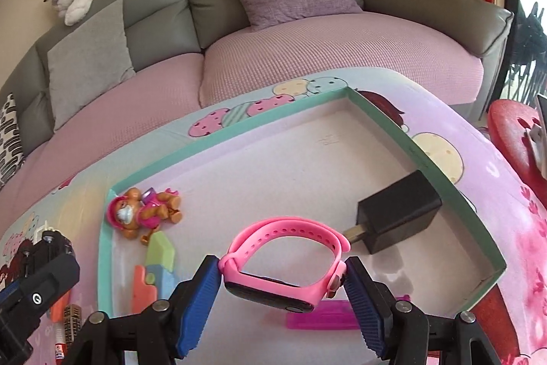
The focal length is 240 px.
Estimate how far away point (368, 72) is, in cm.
31.6
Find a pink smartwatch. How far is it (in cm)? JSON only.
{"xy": [271, 292], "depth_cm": 10.1}
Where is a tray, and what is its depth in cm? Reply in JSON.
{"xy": [318, 154], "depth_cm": 21.9}
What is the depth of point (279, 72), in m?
0.391
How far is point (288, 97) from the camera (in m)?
0.294
